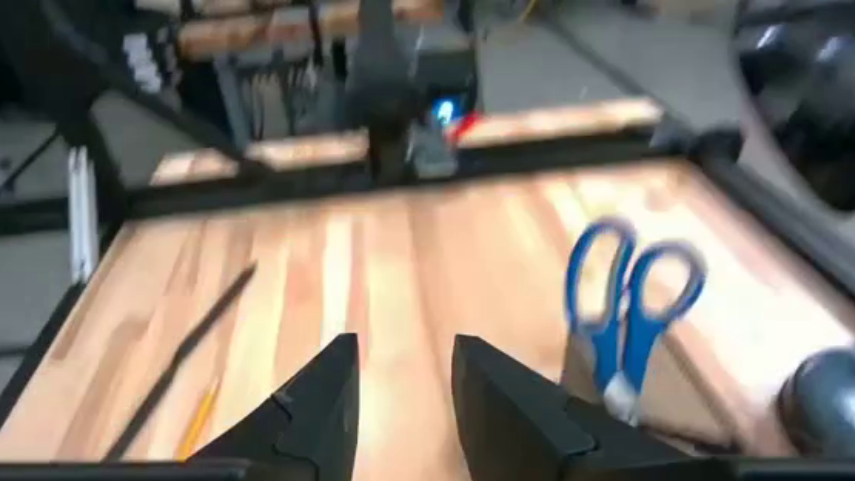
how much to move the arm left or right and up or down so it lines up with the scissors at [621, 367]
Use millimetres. 139 mm to the right, 99 mm down.
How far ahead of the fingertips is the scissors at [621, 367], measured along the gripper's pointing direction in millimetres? Roughly 158 mm.
